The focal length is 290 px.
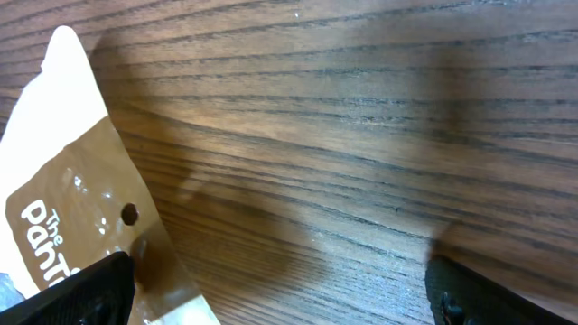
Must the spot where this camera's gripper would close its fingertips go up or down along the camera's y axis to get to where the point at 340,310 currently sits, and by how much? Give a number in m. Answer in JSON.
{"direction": "down", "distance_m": 0.026}

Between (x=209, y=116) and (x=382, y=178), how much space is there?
71 millimetres

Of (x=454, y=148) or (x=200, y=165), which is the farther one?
(x=200, y=165)

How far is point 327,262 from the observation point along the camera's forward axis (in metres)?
0.12

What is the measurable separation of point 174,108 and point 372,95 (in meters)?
0.08

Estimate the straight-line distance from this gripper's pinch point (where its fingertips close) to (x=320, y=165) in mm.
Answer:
37

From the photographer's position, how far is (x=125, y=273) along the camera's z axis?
0.09 meters

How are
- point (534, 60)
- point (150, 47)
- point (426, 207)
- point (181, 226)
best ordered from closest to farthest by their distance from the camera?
point (534, 60)
point (426, 207)
point (150, 47)
point (181, 226)

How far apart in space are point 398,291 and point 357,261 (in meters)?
0.02

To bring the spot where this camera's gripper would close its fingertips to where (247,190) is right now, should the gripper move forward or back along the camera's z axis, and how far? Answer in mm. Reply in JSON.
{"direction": "forward", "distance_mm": 26}

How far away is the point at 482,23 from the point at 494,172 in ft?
0.14

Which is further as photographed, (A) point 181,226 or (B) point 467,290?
(A) point 181,226

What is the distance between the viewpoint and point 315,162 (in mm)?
105

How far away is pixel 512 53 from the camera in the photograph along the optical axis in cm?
7.5

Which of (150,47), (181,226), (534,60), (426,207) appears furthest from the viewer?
(181,226)

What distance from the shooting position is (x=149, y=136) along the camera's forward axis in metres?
0.13

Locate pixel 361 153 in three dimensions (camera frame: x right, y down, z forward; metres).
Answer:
(0.025, -0.002, 0.098)

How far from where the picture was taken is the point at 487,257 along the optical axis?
9.1 centimetres

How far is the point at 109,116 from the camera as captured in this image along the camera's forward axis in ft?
0.46

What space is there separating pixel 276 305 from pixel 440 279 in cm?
7.3

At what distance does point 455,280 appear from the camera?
0.266ft

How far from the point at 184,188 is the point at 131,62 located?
0.06m

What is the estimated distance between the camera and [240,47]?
0.10 meters

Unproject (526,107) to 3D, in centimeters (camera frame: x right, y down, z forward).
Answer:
(6.4, -1.4, 7.7)

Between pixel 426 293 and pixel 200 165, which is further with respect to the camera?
pixel 200 165

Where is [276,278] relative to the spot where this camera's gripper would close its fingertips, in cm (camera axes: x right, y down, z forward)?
(-0.4, 1.6, 3.3)

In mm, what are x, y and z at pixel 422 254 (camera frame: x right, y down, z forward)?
(46, 32, 99)
